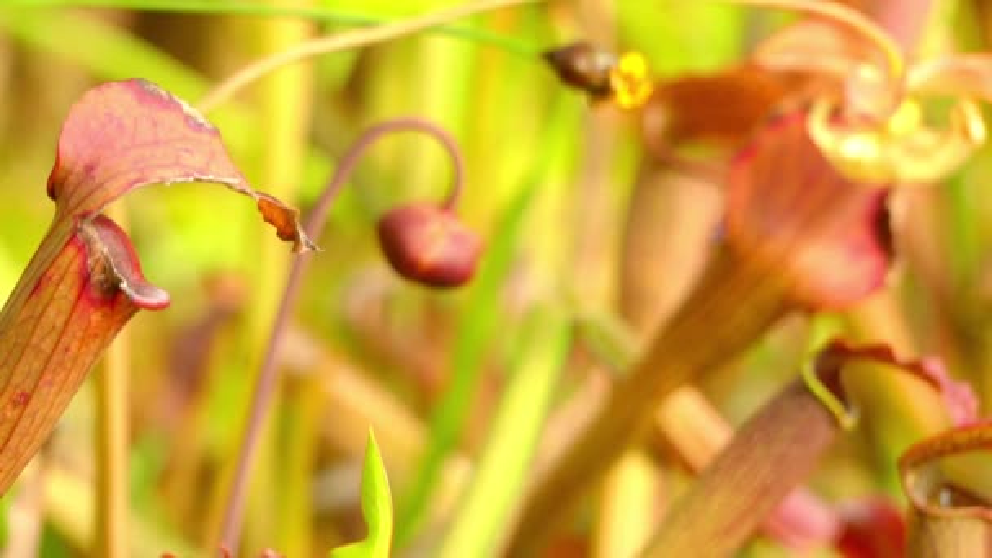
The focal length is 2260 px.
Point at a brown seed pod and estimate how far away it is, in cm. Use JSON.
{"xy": [429, 245], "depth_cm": 40.6}
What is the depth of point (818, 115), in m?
0.439
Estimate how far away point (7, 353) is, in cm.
32.5
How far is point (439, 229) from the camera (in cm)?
40.9
